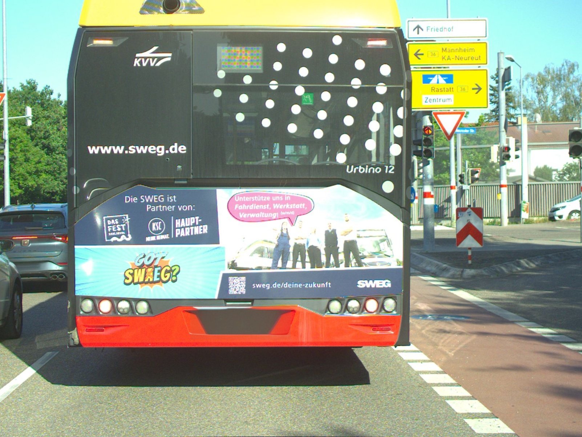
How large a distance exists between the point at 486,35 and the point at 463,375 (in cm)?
2117

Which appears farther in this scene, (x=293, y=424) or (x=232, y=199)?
(x=232, y=199)

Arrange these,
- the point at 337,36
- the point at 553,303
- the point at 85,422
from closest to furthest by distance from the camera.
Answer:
the point at 85,422
the point at 337,36
the point at 553,303

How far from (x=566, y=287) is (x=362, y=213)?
477 inches

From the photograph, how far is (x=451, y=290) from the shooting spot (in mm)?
19807

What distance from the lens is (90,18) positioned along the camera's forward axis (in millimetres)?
9108

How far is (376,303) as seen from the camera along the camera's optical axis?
9.15 meters

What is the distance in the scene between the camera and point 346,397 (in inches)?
372

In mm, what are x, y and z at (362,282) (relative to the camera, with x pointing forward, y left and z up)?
(9088, -522, -459)

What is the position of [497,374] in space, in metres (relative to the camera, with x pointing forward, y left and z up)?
(10.73, -1.77, -1.33)

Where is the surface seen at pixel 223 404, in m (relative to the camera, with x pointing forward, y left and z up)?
(9.19, 0.50, -1.36)

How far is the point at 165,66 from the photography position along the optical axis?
9.01 metres

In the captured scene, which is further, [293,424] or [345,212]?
[345,212]

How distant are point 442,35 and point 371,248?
22318 mm

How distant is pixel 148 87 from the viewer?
9.07 meters

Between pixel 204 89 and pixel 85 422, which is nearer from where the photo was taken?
pixel 85 422

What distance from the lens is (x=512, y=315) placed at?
16071 mm

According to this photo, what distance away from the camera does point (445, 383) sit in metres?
10.2

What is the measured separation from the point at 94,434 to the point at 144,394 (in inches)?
62.1

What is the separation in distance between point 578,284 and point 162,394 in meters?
12.9

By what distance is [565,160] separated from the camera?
65.5 meters

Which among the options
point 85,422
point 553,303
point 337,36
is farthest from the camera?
point 553,303

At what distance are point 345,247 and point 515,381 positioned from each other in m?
2.25
